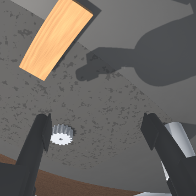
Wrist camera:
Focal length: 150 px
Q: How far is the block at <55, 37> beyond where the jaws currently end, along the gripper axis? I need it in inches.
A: 1.6in more.
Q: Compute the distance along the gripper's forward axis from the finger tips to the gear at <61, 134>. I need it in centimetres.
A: Close to 8.9cm.
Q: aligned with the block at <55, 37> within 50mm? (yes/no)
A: no
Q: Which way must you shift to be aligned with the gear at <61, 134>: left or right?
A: Left, that's it.
